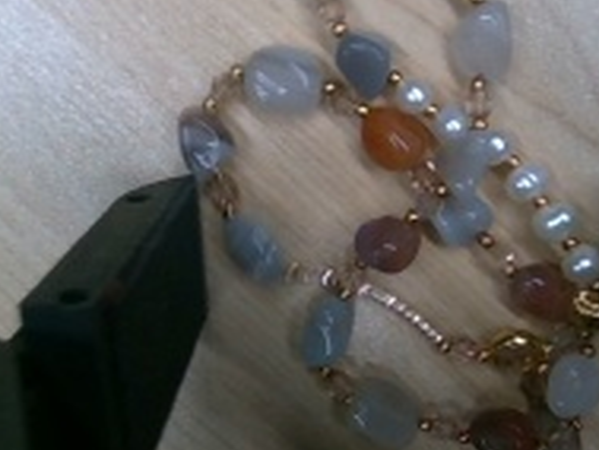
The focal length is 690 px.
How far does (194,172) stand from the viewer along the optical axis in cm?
10.1

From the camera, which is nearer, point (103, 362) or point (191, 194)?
point (103, 362)

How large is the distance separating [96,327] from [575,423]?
2.97 inches

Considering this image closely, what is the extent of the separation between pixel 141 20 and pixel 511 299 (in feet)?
0.22

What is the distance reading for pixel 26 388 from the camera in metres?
0.07

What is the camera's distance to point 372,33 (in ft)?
0.32

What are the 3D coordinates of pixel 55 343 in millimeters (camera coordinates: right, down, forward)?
(-22, 11, 65)

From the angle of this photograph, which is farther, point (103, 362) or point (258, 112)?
point (258, 112)

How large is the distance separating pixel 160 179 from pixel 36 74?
23 millimetres

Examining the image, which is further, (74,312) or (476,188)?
(476,188)

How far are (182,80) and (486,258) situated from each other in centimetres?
5.1

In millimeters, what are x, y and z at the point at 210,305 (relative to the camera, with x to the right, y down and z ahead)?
(-13, 12, 106)

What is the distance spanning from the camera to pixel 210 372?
0.354 ft

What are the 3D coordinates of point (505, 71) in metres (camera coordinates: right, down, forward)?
(0.030, -0.022, 0.095)

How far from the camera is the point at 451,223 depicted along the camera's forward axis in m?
0.10

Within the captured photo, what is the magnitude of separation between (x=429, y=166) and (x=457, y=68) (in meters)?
0.01

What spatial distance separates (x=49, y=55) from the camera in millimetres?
101

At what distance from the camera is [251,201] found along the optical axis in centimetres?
10.2

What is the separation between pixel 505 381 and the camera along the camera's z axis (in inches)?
4.11

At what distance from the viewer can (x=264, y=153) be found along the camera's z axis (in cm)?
10.1
